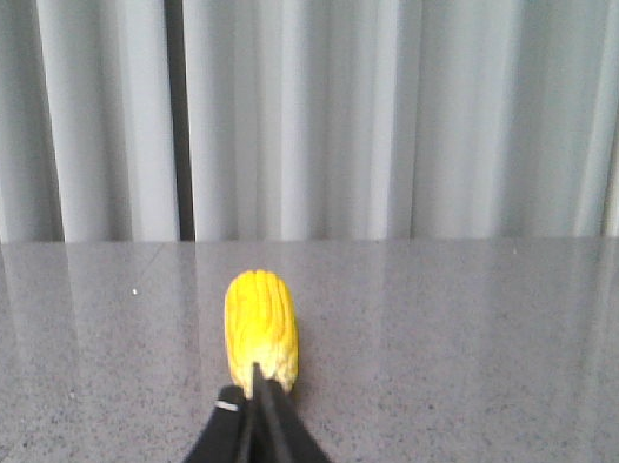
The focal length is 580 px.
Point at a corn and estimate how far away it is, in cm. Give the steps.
Location: (259, 308)
Edge pixels: (225, 337), (296, 328)
Size in the image = √((296 - 225)² + (337 - 328)²) = 72 px
Actual size ≈ 4.6 cm
Depth = focal length · actual size / size in the image = 580 · 4.6 / 72 = 37.1 cm
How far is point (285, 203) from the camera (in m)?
0.727
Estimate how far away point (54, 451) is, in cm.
31.3
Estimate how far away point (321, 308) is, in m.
0.512
